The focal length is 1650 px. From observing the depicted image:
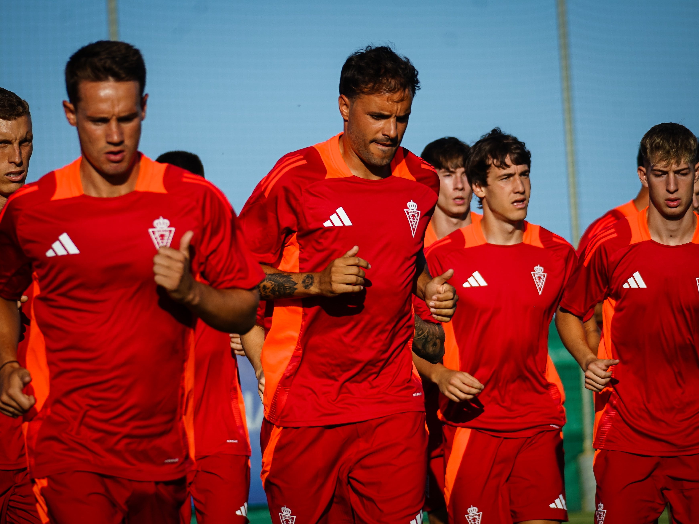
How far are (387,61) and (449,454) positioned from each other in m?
3.04

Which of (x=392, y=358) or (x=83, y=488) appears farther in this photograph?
(x=392, y=358)

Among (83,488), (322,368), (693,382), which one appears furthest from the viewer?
(693,382)

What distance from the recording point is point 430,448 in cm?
1243

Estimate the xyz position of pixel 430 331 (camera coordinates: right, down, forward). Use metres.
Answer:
(0.46, 0.39, 9.40)

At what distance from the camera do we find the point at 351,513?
8.83 metres

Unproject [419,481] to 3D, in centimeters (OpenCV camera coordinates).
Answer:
(36, 115, 864)

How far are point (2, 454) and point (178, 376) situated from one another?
3.16 meters

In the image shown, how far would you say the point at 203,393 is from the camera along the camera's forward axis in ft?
33.9

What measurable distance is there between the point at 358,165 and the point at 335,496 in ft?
5.91

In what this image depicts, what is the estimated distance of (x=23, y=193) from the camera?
22.2ft

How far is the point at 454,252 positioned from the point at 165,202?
4561mm

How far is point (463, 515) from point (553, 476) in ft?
2.13

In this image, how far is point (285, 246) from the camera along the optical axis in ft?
29.4

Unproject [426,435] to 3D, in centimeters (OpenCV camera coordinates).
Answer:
(42, 94, 899)

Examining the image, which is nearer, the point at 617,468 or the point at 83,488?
the point at 83,488

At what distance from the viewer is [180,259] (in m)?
5.95

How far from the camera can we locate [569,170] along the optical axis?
1792cm

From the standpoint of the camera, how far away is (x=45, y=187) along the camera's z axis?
6.79 m

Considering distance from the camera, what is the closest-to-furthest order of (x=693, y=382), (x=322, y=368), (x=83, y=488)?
1. (x=83, y=488)
2. (x=322, y=368)
3. (x=693, y=382)

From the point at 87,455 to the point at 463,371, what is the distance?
4.08m

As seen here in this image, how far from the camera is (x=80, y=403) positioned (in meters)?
6.66

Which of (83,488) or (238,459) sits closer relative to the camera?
(83,488)
